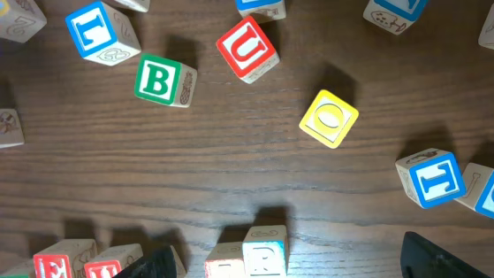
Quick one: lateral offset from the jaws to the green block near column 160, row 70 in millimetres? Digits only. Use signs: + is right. -82
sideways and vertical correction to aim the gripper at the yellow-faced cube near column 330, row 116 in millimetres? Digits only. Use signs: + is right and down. [33, -18]
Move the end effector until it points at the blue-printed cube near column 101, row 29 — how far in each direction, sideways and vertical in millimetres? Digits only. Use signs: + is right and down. [-123, -70]
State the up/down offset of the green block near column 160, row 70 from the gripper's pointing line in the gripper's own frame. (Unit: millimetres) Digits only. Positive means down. -45
